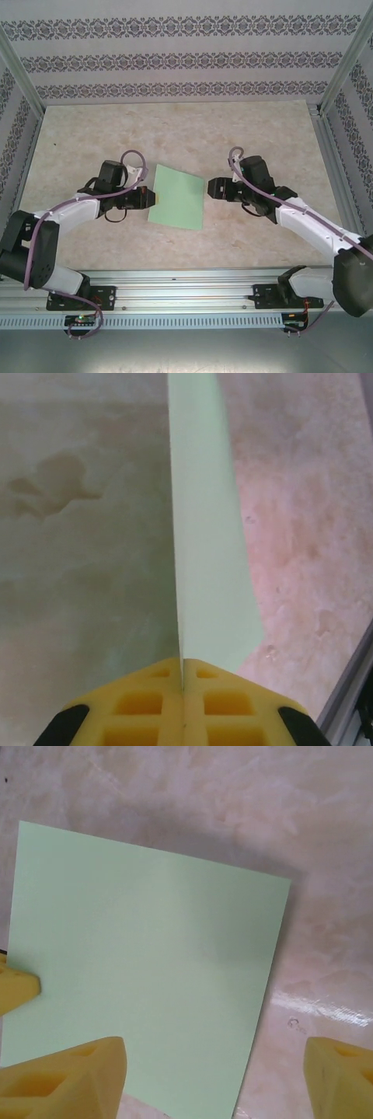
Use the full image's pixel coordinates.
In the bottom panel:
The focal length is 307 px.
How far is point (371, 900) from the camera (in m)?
0.197
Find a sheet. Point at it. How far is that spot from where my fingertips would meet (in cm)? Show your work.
Where the fingertips would meet: pixel (216, 1051), depth ≈ 9.3 cm
Sheet: pixel (144, 980), depth ≈ 20.4 cm
Forward = object depth − fingertip depth = 20.4 − 9.3 = 11.1 cm
Right of the fingertips ≈ -4.7 cm
Down from the fingertips ≈ -0.6 cm
Total distance = √(forward² + right² + down²) = √(11.1² + (-4.7)² + (-0.6)²) = 12.1 cm
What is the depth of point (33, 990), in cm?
21.4
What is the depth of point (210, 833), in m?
0.277
